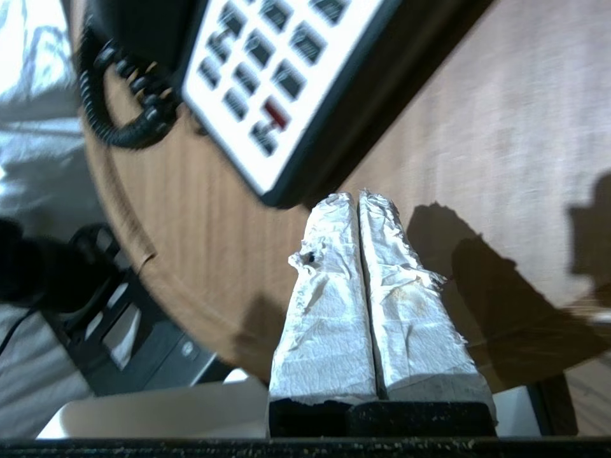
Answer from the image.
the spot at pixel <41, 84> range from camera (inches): 16.5
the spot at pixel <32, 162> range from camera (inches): 19.0
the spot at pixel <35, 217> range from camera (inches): 21.0
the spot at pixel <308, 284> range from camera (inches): 3.5
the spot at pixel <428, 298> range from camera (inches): 3.4
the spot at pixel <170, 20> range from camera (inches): 7.1
